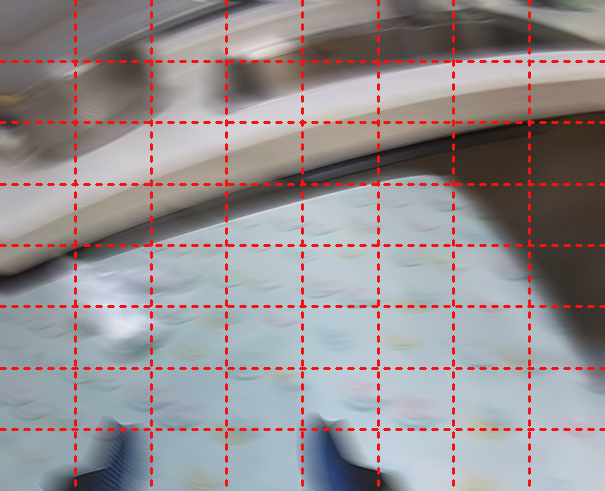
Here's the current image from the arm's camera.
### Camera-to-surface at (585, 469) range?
~0.160m

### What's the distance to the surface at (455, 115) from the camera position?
~0.401m

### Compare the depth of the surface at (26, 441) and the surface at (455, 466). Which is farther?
the surface at (26, 441)

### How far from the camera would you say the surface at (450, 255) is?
~0.304m

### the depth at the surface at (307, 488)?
~0.190m

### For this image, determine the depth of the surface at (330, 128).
~0.394m

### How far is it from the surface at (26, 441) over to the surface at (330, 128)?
~0.357m

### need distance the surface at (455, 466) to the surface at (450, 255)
~0.157m

